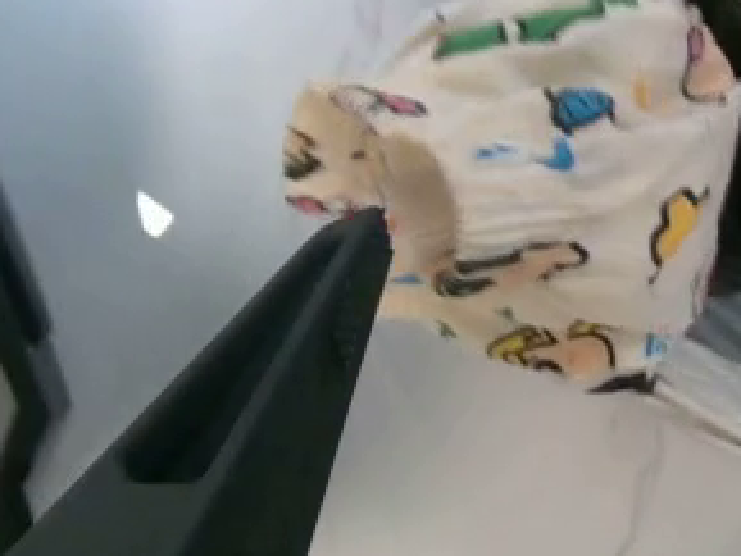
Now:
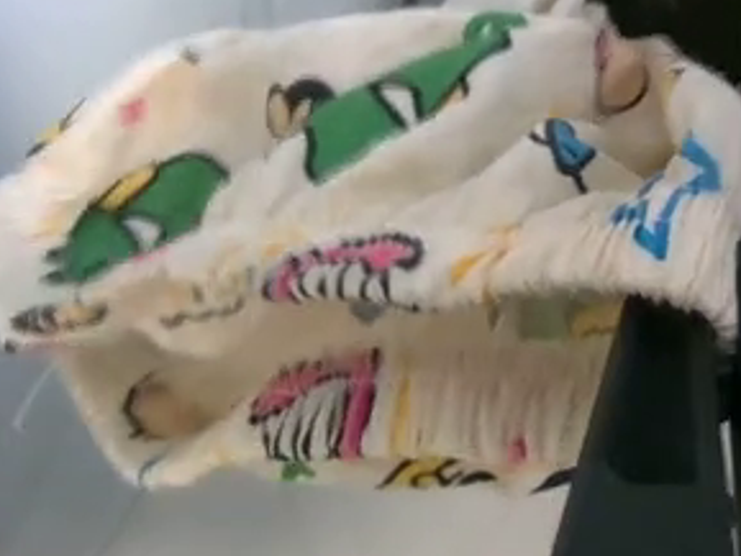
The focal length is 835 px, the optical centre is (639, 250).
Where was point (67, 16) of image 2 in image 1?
out of view
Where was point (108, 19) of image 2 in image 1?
out of view
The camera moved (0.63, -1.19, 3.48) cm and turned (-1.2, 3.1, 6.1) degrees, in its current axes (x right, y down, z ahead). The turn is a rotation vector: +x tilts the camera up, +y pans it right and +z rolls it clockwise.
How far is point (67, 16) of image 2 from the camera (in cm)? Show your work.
In image 1: out of view, so can't triangulate
Depth ≈ 47.5 cm
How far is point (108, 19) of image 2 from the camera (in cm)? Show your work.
In image 1: out of view, so can't triangulate
Depth ≈ 48.5 cm
